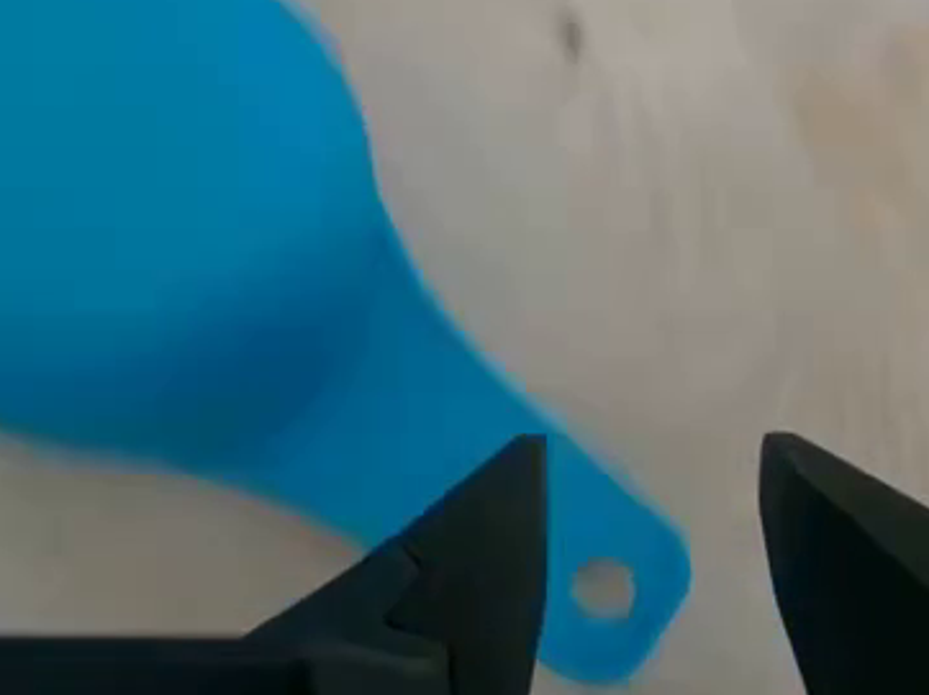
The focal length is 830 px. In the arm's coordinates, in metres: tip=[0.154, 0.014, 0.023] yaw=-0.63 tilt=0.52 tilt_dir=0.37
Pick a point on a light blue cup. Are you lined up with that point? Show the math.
Light blue cup: pixel (80, 221)
Going straight down, the gripper lands at: (574, 448)
Error right in the image ≈ -0.067 m
Error up in the image ≈ 0.027 m
Image right, in the arm's axes = (cos(yaw), sin(yaw)) = (cos(-0.63), sin(-0.63)) = (0.808, -0.589)
Image up, in the arm's axes = (-sin(yaw), cos(yaw)) = (0.589, 0.808)
Move = error right × image right + error up × image up = -0.067 × (0.808, -0.589) + 0.027 × (0.589, 0.808) = (-0.038, 0.061) m
Target = tip + move = (0.154, 0.014) + (-0.038, 0.061) = (0.116, 0.075) m
Distance to move = √((-0.038)² + 0.061²) = 0.072 m
Lined up (within 0.02 m)? 0.072 ≥ 0.02, so no
